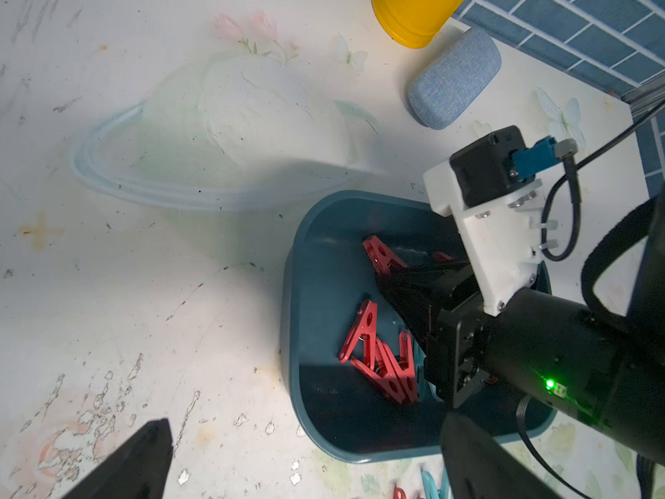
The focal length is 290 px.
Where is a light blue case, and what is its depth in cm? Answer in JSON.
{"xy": [455, 79], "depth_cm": 31.4}
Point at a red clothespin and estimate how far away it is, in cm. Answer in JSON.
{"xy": [385, 259], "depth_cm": 26.9}
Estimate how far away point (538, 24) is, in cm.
44.1
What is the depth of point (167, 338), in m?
0.211
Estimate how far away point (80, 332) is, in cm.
19.4
